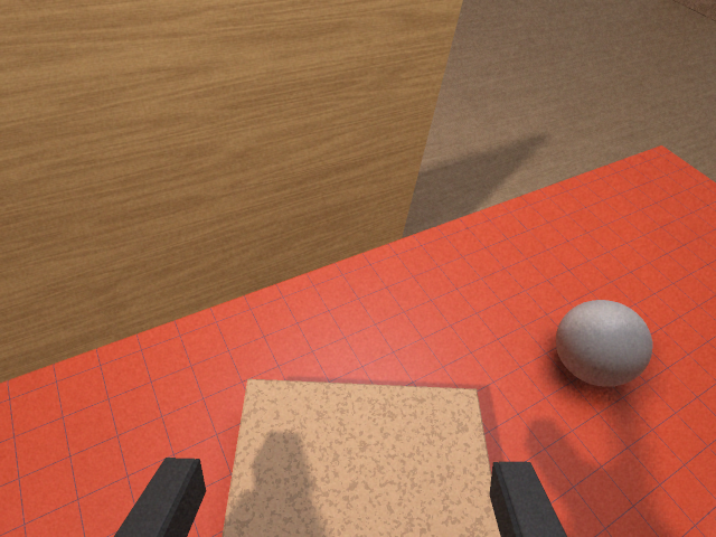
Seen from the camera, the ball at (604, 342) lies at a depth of 21 centimeters.
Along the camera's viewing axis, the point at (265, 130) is 54 centimeters out.
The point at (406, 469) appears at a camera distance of 18 centimeters.
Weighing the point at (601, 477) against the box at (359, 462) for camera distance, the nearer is the box at (359, 462).
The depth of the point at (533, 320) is 26 centimeters.
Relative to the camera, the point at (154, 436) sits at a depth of 20 centimeters.
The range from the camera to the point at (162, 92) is 45 centimeters.
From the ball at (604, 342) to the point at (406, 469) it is 11 centimeters.
